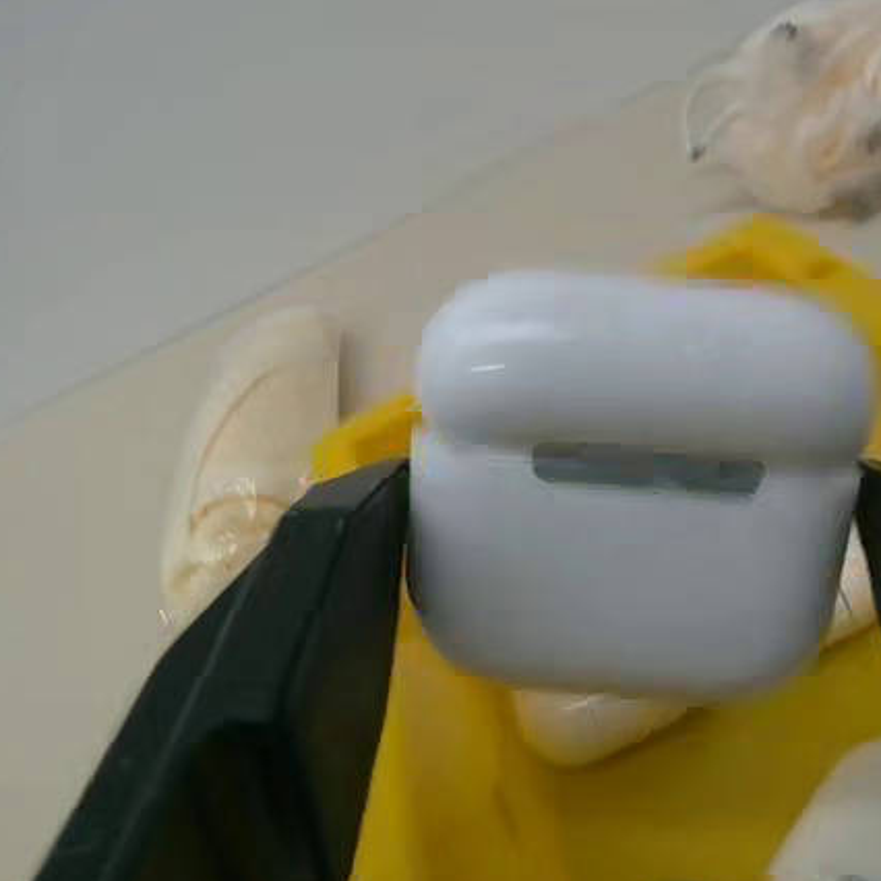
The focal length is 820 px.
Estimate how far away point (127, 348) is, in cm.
47.5
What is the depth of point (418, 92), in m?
0.460
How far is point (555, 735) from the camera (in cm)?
16.5
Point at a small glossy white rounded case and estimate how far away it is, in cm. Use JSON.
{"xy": [640, 445], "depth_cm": 8.6}
